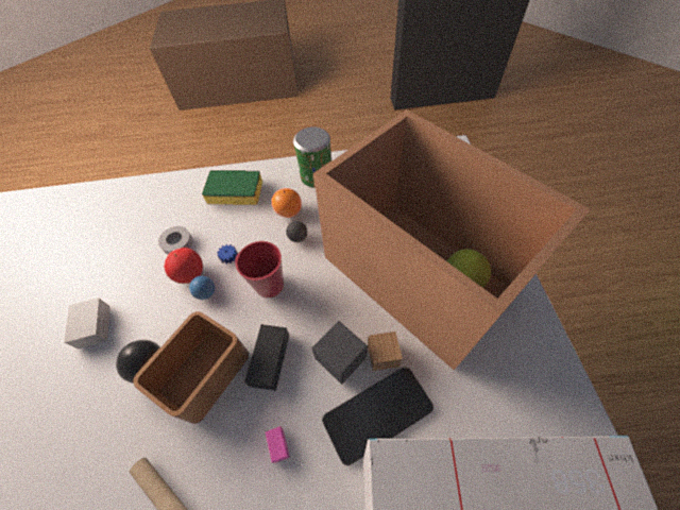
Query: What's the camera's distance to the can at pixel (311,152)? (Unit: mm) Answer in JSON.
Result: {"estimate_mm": 694}
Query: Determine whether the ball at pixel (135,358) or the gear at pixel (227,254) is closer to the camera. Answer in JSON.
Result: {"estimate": "ball"}
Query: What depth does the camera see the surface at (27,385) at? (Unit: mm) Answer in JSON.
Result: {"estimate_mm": 573}
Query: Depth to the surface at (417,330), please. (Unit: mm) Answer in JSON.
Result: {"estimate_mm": 569}
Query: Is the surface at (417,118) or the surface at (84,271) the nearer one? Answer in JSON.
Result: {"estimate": "surface at (417,118)"}
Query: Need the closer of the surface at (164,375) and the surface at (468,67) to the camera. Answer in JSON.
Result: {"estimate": "surface at (164,375)"}
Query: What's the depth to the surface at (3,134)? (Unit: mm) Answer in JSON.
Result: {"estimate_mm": 2107}
